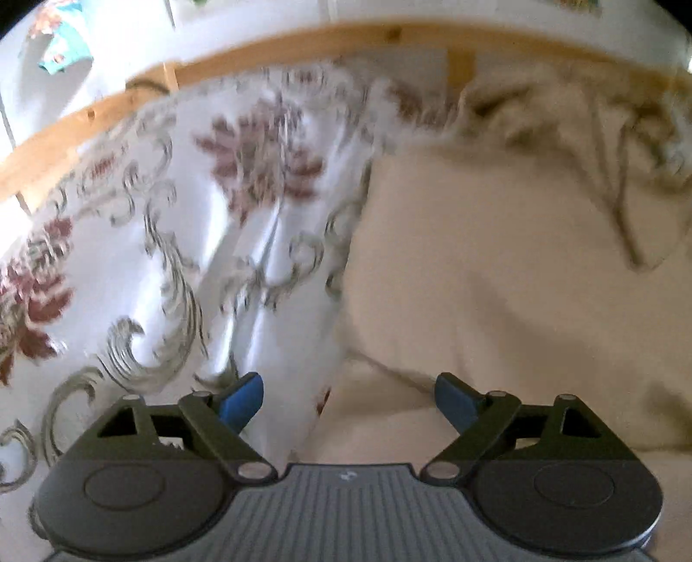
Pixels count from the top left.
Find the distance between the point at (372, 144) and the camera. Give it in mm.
345 mm

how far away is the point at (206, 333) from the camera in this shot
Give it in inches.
7.2 in

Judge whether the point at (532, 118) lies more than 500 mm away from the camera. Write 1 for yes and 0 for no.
0

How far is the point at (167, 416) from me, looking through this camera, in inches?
3.1 in

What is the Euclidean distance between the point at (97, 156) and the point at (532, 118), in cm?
49.9 cm

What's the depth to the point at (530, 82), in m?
0.274 m

